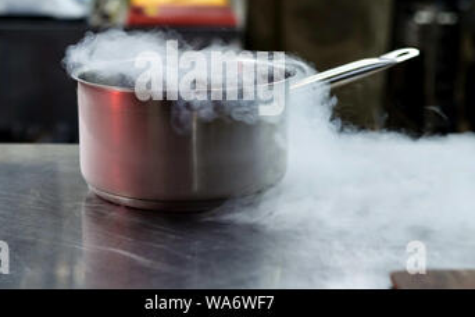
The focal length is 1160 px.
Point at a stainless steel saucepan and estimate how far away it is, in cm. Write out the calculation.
Position in the image: (189, 155)
Edges: (81, 166), (417, 54)
Size in the image = sqrt((417 - 81)**2 + (166 - 54)**2) = 354 px
True size ~ 30.0 cm
Distance = focal length * true size / size in the image = 1160 * 30.0 / 354 = 98.3 cm
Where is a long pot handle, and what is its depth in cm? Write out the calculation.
Position in the image: (357, 68)
Edges: (290, 88), (420, 52)
Size in the image = sqrt((420 - 290)**2 + (88 - 52)**2) = 135 px
True size ~ 11.8 cm
Distance = focal length * true size / size in the image = 1160 * 11.8 / 135 = 101.4 cm
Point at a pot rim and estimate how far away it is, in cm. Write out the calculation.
Position in the image: (124, 89)
Edges: (77, 81), (307, 72)
Size in the image = sqrt((307 - 77)**2 + (81 - 72)**2) = 230 px
True size ~ 21.0 cm
Distance = focal length * true size / size in the image = 1160 * 21.0 / 230 = 105.9 cm
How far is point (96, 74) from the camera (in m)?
1.05
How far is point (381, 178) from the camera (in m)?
1.09
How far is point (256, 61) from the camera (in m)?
1.06
